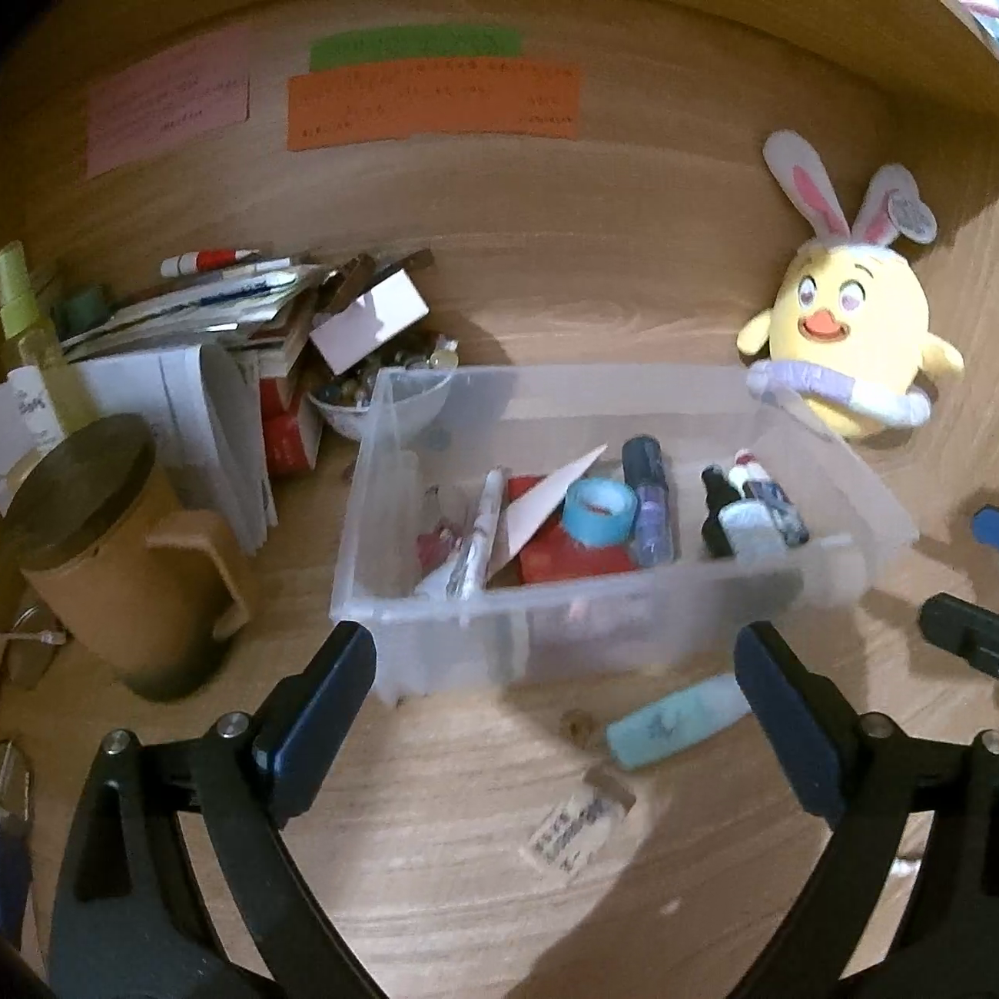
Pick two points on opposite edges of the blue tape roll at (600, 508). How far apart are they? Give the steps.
Actual size ≈ 3.9 cm
Edge pixels: (563, 506), (633, 520)
Apparent size = √((633 - 563)² + (520 - 506)²) = 71 px
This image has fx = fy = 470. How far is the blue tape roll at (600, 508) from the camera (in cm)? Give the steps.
Depth = focal length · actual size / apparent size = 470 · 3.9 / 71 = 25.8 cm
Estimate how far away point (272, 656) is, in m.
0.196
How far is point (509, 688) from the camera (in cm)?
20.1
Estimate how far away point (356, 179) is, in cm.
25.6
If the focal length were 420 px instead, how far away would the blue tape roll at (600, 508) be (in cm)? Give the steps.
Depth = focal length · actual size / apparent size = 420 · 3.9 / 71 = 23.1 cm
